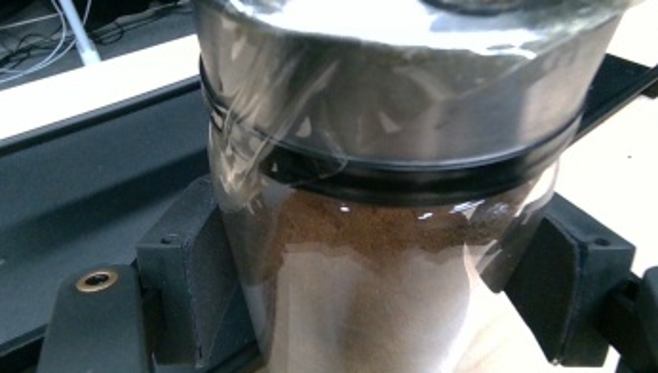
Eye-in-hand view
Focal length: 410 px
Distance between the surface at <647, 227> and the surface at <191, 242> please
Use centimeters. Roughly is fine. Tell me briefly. Measured in 3D, the distance from the surface at <647, 227> to the surface at <191, 242> is 24 centimeters.
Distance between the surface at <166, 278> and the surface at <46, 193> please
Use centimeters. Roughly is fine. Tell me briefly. Measured in 3D, the distance from the surface at <166, 278> to the surface at <46, 193> is 18 centimeters.
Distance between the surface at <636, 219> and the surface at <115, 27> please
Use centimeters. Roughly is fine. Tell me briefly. Measured in 3D, the distance from the surface at <636, 219> to the surface at <115, 27> is 191 centimeters.
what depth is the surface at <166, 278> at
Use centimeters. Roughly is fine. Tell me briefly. Looking through the camera, the surface at <166, 278> is about 7 centimeters away.
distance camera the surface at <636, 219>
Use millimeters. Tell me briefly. The surface at <636, 219> has a depth from the camera of 215 millimeters.
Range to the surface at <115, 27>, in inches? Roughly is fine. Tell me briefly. From the lens, the surface at <115, 27> is about 66 inches away.
